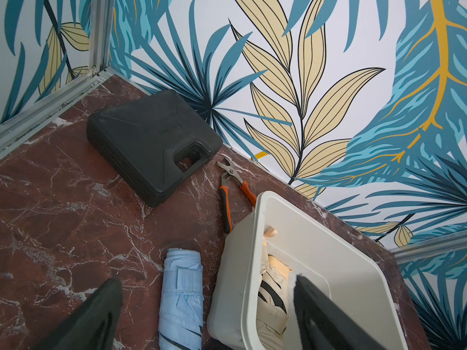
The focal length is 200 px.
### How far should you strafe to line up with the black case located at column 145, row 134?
left by 115mm

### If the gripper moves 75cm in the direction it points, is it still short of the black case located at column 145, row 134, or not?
no

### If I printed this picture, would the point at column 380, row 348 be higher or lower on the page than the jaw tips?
lower

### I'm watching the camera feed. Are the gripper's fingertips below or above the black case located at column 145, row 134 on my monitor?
below

